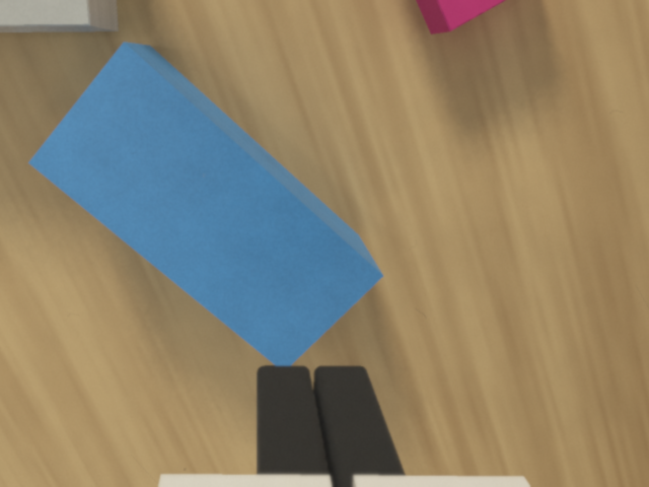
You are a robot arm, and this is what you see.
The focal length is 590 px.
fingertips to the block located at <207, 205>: 2.2 in
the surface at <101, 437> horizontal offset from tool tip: left 2.3 in
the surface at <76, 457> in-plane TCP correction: left 2.7 in, down 2.7 in
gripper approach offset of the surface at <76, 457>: 3.2 in
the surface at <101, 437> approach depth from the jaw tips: 3.2 in
